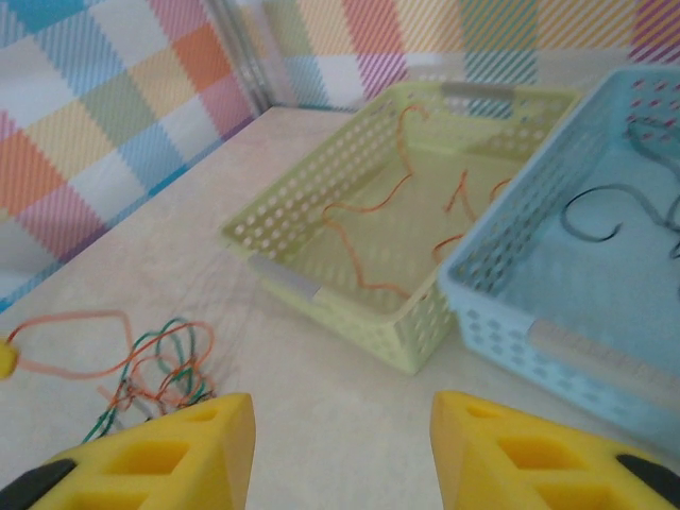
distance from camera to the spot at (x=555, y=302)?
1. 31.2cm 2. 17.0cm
1
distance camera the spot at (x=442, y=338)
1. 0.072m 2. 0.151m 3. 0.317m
3
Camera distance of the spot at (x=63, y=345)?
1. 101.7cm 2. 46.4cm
2
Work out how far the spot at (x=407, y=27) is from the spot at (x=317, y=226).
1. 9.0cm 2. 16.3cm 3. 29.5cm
3
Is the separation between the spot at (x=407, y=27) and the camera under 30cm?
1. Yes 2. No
2
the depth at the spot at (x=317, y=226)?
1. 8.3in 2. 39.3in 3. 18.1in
3
